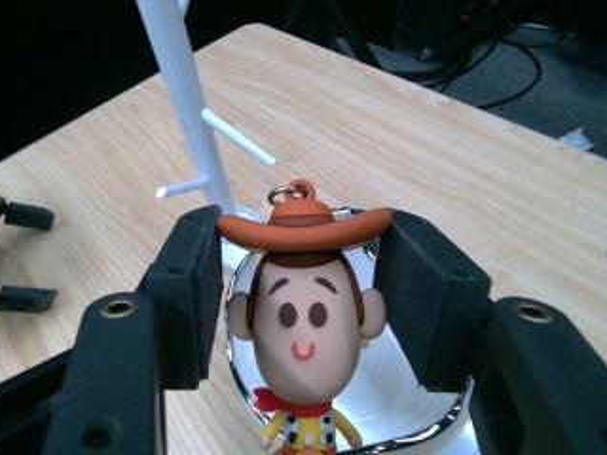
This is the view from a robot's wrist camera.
The spot at 477,38 nearer to the lens than the spot at 38,313? Reply YES or NO. -> NO
The spot at 410,190 nearer to the lens than the spot at 325,25? Reply YES or NO. -> YES
The spot at 387,182 nearer to the lens than the spot at 219,353? Reply YES or NO. -> NO
Distance from the spot at 38,313 to the spot at 568,243, in m? Round it. Digits only. -> 0.42
Distance of the spot at 568,243 from the lens, in m? Round it. Digits only. -> 0.33
